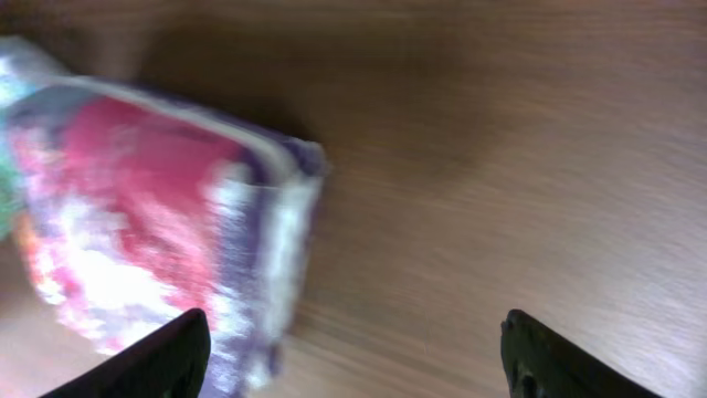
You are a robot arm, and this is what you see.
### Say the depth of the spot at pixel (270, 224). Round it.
It's roughly 12cm from the lens.

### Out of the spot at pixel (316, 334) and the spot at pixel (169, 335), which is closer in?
That's the spot at pixel (169, 335).

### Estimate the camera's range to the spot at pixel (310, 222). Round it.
Close to 17cm.

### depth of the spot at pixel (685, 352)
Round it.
Maybe 12cm.

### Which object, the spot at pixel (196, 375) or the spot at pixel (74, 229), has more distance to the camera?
I think the spot at pixel (74, 229).

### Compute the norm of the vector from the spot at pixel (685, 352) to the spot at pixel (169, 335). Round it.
Best guess: 16cm.

